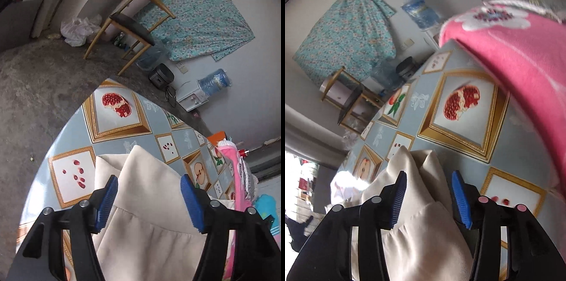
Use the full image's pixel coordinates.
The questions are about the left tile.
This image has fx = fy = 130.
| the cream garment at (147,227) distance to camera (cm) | 14.0 |
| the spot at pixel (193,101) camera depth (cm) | 158.9 |
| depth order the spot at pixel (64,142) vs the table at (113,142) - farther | table at (113,142) |
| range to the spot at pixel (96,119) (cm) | 20.4 |
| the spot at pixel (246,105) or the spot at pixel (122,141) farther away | spot at pixel (246,105) |
